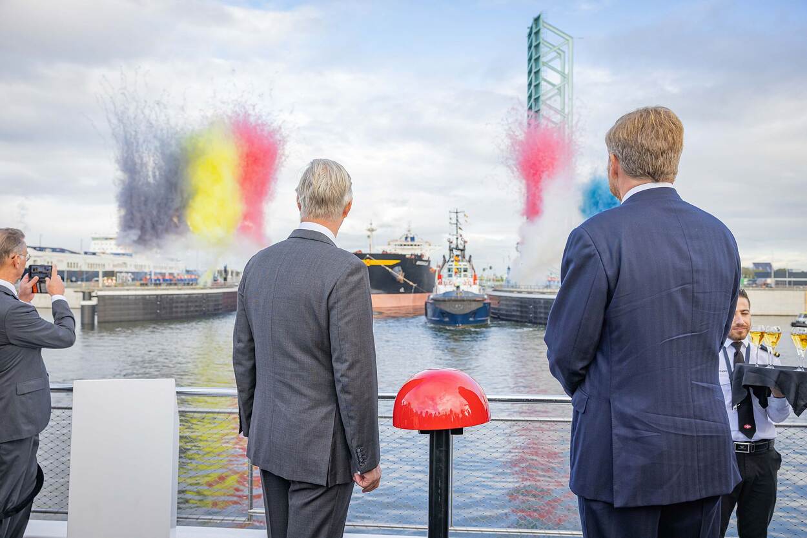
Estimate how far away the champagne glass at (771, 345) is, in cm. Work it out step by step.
Opposite edges: (776, 326), (772, 364)
True size ~ 13.8 cm
Size in the image = sqrt((776 - 772)**2 + (364 - 326)**2) = 38 px
Focal length ~ 590 px
Distance from the camera = focal length * true size / size in the image = 590 * 13.8 / 38 = 214.3 cm
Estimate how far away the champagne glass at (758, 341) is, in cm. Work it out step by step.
Opposite edges: (758, 326), (758, 353)
True size ~ 10.0 cm
Size in the image = 353 - 326 = 27 px
Distance from the camera = focal length * true size / size in the image = 590 * 10.0 / 27 = 218.5 cm
